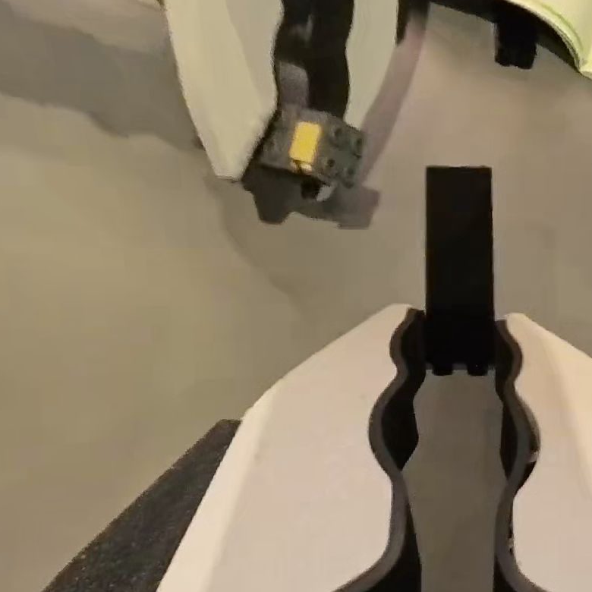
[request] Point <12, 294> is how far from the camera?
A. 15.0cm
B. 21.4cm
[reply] B
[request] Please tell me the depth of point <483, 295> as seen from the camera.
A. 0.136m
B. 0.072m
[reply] A
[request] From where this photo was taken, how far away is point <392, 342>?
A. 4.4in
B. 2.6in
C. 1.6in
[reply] A
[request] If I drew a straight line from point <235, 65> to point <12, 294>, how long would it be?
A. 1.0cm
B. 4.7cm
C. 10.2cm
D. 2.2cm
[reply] C
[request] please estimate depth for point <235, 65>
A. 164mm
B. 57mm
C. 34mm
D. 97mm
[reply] A
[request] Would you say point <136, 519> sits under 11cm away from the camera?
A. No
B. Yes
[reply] B
